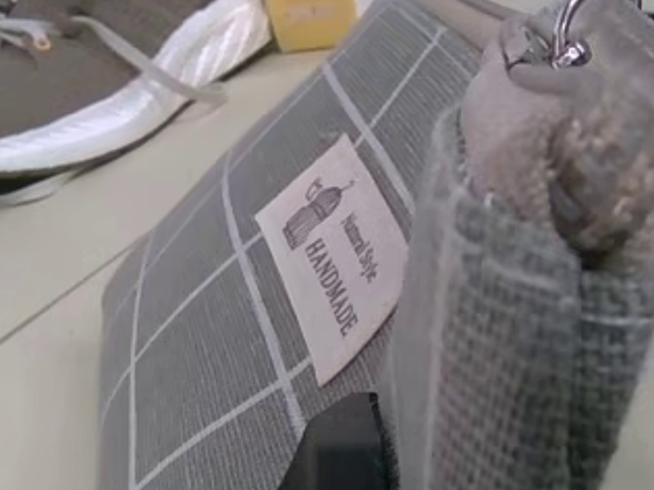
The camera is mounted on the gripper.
(1) What's the depth of the grid pouch at (212, 387) in this frame?
Solution: about 14.2 centimetres
(2) What depth does the camera see point (231, 100) at?
Solution: about 46.6 centimetres
(3) Find the distance between the white label at (329, 246) and the camera.
Solution: about 14.0 centimetres
(4) How far is point (204, 297) from where the picture was taken?
Solution: about 16.6 centimetres
(5) the depth at point (260, 69)?
Solution: about 51.1 centimetres
